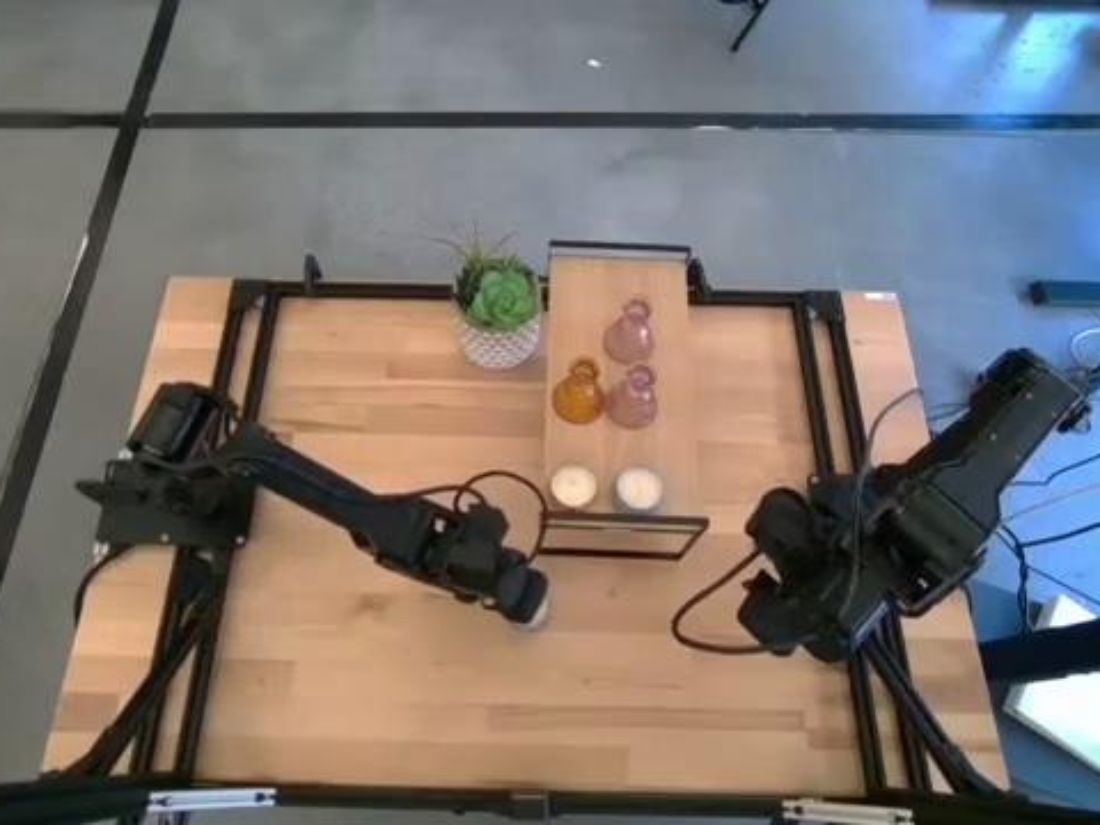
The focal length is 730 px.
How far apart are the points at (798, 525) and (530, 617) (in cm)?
33.1
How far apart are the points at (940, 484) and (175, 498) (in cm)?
82.0
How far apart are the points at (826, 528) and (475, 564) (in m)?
0.34
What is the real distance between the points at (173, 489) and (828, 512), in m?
0.75
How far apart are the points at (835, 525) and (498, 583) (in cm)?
33.6
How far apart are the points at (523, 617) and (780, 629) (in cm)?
29.4
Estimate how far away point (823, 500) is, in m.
0.74
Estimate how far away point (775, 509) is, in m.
0.69
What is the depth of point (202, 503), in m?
0.90
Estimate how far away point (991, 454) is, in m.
0.59
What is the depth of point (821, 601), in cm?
58.7
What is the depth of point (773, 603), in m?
0.69
